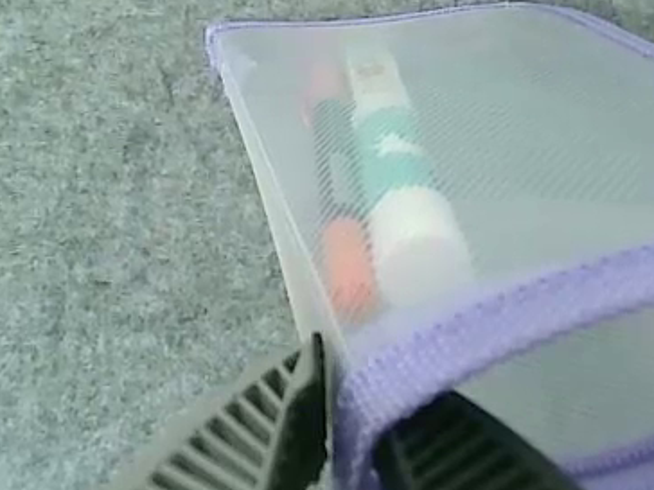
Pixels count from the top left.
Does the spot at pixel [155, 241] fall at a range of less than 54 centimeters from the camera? yes
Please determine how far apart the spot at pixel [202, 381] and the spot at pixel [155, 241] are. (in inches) Roughly 2.0 inches.
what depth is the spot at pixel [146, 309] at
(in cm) Depth: 28.3 centimeters.
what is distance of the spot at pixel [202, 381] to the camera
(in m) The spot at pixel [202, 381] sits about 0.280 meters away.
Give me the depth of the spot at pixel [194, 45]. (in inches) About 11.6 inches.
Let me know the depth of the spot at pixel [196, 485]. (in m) Somewhere near 0.100 meters.
